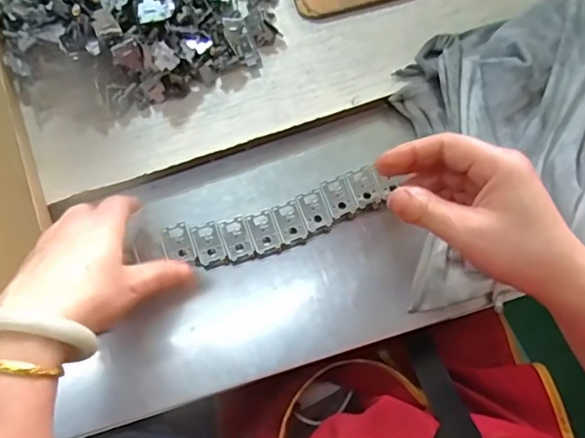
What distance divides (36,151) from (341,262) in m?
0.279

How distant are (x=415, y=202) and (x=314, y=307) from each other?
15.4 cm

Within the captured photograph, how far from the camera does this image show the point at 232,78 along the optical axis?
473 mm

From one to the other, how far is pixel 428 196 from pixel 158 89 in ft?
0.813

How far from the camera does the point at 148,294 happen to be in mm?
375

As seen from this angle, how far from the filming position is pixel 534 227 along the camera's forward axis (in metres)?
0.313

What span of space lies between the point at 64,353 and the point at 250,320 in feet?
0.586

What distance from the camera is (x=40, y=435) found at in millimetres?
290

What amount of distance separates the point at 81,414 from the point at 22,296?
0.303 meters

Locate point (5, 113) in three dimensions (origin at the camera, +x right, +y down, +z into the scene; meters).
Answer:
(-0.244, -0.090, 0.457)

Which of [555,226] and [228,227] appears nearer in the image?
[555,226]

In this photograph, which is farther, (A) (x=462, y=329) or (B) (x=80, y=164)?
(A) (x=462, y=329)

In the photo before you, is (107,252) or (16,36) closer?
(107,252)

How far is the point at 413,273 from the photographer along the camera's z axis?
0.455m

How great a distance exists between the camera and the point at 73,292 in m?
0.310

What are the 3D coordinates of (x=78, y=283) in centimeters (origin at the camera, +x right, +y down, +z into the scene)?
(-12.5, 3.8, 31.5)

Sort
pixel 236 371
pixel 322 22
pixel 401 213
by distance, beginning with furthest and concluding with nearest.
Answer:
pixel 322 22, pixel 236 371, pixel 401 213

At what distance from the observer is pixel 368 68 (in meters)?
0.483

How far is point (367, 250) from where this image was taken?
462 millimetres

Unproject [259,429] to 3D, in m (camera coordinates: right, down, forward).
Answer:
(-0.030, 0.191, 0.491)

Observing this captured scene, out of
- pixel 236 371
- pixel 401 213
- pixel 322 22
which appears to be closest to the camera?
pixel 401 213

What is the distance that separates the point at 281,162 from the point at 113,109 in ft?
0.486

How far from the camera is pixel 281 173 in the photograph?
47.1 centimetres
